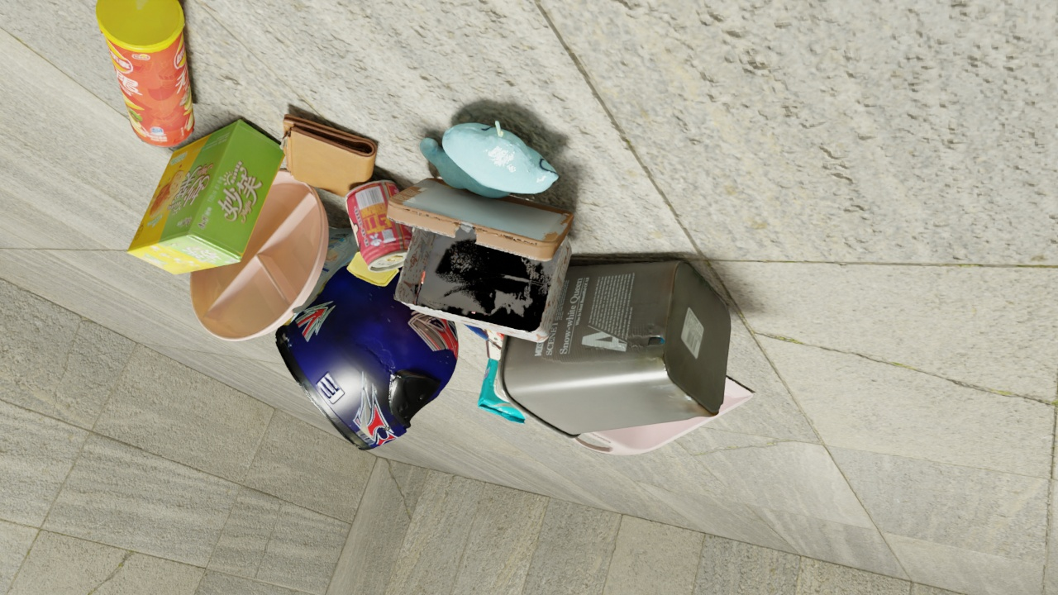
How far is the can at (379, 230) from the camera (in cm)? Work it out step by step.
Edge pixels: (368, 182), (393, 269)
Physical size: about 10.8 cm
Size in the image = sqrt((393 - 368)^2 + (269 - 182)^2) = 91 px
Focal length: about 760 px
Depth = focal length * physical size / size in the image = 760 * 10.8 / 91 = 90.2 cm
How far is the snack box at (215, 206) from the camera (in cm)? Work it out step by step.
Edge pixels: (245, 121), (175, 274)
Physical size: about 21.0 cm
Size in the image = sqrt((245 - 175)^2 + (274 - 121)^2) = 168 px
Depth = focal length * physical size / size in the image = 760 * 21.0 / 168 = 95.0 cm
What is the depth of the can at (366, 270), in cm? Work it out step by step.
Edge pixels: (347, 268), (399, 270)
Physical size: about 6.9 cm
Size in the image = sqrt((399 - 347)^2 + (270 - 268)^2) = 52 px
Depth = focal length * physical size / size in the image = 760 * 6.9 / 52 = 100.8 cm
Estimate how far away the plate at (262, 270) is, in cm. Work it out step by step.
Edge pixels: (318, 194), (204, 328)
Physical size: about 22.3 cm
Size in the image = sqrt((318 - 204)^2 + (328 - 194)^2) = 176 px
Depth = focal length * physical size / size in the image = 760 * 22.3 / 176 = 96.3 cm
